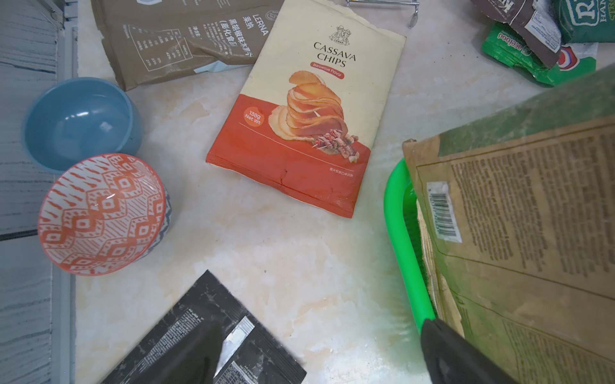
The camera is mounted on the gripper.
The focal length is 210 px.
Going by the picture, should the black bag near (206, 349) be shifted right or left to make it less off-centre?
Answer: right
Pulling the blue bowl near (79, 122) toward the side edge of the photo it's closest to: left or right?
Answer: left
